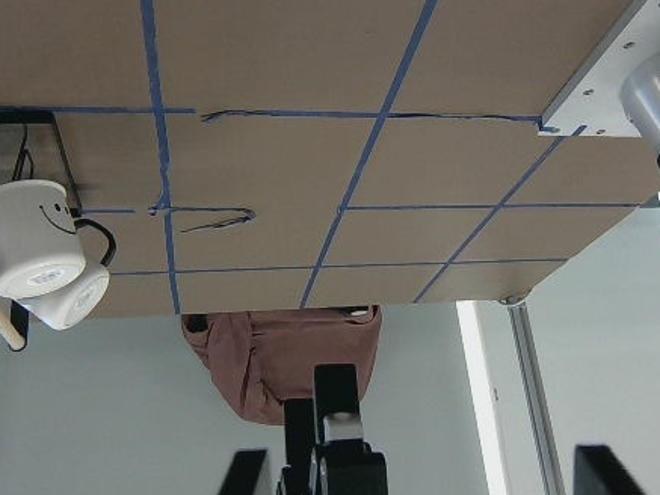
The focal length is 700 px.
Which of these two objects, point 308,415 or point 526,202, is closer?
point 308,415

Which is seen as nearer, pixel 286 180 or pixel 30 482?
pixel 286 180

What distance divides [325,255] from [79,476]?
1506 millimetres

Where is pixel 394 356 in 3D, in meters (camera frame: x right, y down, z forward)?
(0.227, 0.382, 2.457)

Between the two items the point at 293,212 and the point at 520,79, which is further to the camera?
the point at 293,212

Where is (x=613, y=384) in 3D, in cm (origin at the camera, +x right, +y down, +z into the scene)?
(104.6, 50.4, 255.4)

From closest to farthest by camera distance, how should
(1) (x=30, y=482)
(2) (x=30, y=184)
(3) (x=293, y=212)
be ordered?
(2) (x=30, y=184) → (3) (x=293, y=212) → (1) (x=30, y=482)

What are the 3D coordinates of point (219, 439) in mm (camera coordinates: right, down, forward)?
(-356, 624, 2324)

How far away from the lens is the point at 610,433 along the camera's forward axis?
249.7cm

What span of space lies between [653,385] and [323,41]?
2382 mm

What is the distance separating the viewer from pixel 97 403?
2.316 metres

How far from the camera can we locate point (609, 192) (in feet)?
3.336

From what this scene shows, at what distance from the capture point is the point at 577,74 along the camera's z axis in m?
0.715

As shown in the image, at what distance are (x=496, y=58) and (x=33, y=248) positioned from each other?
47.5 cm

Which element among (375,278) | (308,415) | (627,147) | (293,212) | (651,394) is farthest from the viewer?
(651,394)

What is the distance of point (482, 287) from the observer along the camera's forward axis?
1392 mm

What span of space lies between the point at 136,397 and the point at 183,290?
1.232 m

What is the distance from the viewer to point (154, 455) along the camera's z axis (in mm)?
2287

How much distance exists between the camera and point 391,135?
2.641ft

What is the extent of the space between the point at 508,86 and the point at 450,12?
0.484 feet

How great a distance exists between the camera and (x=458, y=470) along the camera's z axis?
2.362m

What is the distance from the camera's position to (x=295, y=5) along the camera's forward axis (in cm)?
58.8

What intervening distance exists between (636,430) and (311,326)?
1.255 m
